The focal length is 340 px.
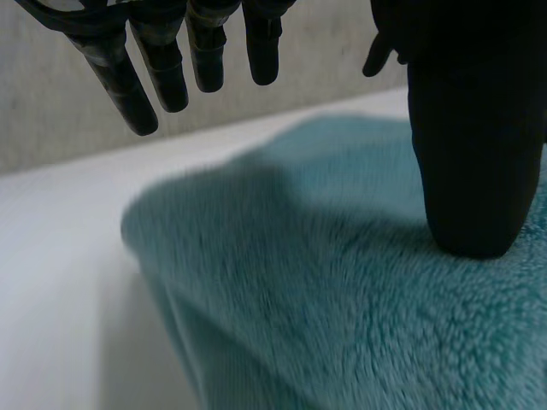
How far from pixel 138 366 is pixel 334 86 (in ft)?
2.215

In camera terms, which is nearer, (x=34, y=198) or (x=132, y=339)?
(x=132, y=339)

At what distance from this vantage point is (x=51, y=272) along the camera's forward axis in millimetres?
344

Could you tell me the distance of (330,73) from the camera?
2.415 ft

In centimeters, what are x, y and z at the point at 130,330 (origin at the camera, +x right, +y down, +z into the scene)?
(-12.8, 10.9, 29.6)

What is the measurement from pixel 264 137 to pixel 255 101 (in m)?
0.109

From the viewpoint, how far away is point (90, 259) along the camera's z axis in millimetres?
362

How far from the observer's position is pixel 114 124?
1.878ft

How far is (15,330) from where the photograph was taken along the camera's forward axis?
11.41 inches

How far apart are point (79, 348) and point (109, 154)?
1.245ft

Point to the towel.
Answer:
(342, 299)

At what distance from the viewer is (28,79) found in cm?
49.8

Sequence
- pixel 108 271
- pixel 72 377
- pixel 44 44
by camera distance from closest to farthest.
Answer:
pixel 72 377, pixel 108 271, pixel 44 44

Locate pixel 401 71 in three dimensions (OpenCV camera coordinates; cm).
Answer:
(31.5, -34.0, 82.9)

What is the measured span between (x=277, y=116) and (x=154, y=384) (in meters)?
0.559

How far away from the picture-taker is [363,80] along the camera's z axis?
30.89 inches

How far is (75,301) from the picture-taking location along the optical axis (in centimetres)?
31.7

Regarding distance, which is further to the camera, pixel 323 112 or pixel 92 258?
pixel 323 112
